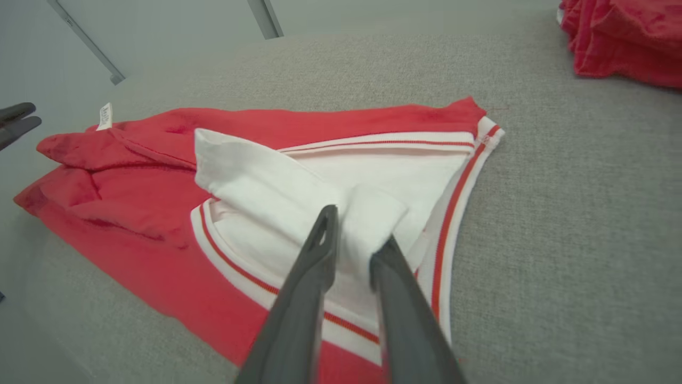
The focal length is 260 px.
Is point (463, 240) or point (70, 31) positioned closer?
point (463, 240)

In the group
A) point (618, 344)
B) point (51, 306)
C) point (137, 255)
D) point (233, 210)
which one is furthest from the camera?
point (51, 306)

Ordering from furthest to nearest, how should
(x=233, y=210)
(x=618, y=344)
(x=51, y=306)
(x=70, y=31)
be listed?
1. (x=70, y=31)
2. (x=51, y=306)
3. (x=233, y=210)
4. (x=618, y=344)

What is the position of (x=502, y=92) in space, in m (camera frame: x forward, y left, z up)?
(0.177, -0.112, 0.068)

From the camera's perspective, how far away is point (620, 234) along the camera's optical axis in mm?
111

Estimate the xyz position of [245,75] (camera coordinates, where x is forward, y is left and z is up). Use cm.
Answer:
(31.1, 11.2, 13.8)

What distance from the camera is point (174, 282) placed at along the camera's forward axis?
15.9 cm

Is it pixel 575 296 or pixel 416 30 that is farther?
pixel 416 30

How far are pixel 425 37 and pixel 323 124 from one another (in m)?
0.149

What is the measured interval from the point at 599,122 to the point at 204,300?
0.808 ft

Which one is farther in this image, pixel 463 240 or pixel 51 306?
pixel 51 306

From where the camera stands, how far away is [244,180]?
0.151m

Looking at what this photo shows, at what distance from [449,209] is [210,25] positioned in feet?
3.078

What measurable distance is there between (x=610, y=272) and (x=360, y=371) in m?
0.112

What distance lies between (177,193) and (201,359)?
121 millimetres

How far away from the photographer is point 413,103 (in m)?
0.192

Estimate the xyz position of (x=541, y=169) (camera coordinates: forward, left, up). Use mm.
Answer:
(137, -107, 12)

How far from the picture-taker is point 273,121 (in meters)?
0.208

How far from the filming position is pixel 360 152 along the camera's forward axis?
15.8cm

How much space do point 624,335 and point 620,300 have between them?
0.013m

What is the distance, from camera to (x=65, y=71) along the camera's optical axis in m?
0.979

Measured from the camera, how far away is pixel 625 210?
0.379 feet

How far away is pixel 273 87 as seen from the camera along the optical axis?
0.872ft
